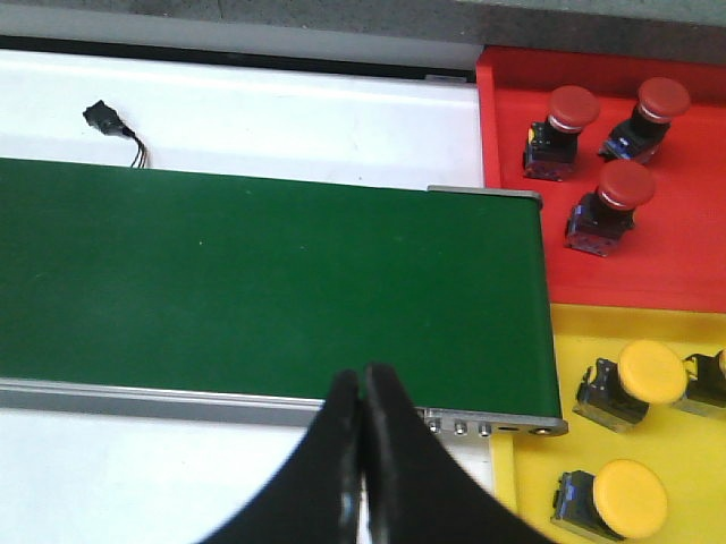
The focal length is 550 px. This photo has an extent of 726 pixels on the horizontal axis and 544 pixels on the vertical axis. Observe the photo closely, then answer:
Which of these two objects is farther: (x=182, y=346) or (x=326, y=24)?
(x=326, y=24)

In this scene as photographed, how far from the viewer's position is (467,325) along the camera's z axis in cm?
33.5

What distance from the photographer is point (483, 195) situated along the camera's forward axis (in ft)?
1.243

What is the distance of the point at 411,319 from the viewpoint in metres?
0.335

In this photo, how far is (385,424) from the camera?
8.8 centimetres

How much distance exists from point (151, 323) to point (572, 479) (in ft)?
0.866

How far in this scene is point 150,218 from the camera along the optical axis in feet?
1.190

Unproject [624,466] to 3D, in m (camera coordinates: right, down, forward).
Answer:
(0.132, 0.106, 0.287)

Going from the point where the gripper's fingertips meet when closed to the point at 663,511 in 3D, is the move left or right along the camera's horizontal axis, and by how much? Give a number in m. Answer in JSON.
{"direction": "right", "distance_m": 0.146}

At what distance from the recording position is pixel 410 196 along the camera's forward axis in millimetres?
376

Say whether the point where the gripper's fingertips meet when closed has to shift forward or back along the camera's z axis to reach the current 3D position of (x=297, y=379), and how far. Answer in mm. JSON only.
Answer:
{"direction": "forward", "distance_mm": 199}

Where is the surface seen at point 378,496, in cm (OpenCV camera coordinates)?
(0.2, 3.4, 8.0)

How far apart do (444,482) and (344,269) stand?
0.280 m

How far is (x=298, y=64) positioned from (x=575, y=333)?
1.126 feet

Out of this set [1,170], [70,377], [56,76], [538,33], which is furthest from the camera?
[56,76]

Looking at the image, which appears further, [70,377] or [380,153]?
[380,153]

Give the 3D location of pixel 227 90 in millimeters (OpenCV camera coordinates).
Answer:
(-126, -154, 505)

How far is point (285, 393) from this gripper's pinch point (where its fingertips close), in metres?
0.204

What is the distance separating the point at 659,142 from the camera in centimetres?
45.5

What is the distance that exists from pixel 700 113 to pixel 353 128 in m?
0.321

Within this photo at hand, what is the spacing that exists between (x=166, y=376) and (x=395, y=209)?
17.5 centimetres

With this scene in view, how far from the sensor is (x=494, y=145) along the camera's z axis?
1.464ft

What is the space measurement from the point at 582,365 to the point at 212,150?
0.338 metres

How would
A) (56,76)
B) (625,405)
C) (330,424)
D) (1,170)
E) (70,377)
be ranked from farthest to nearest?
1. (56,76)
2. (1,170)
3. (625,405)
4. (70,377)
5. (330,424)

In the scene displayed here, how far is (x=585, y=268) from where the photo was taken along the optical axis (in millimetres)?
430

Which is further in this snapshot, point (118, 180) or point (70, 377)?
point (118, 180)

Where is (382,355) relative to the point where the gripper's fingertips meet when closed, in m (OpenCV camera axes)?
(0.009, 0.024, 0.207)
